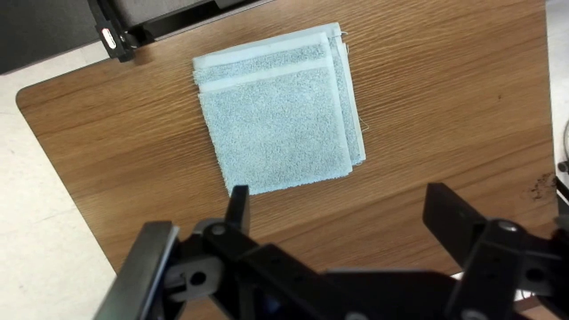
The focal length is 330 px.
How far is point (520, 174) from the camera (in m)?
0.44
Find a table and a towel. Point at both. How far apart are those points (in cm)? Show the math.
Table: pixel (453, 115), depth ≈ 40.7 cm
Towel: pixel (275, 120), depth ≈ 37.2 cm
Gap across the image ≈ 22.1 cm
Depth gap = 40.7 - 37.2 = 3.5 cm
Straight-line distance = sqrt(gap across the image^2 + depth gap^2) = sqrt(22.1^2 + 3.5^2) = 22.4 cm
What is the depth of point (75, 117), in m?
0.37
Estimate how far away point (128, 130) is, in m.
0.38
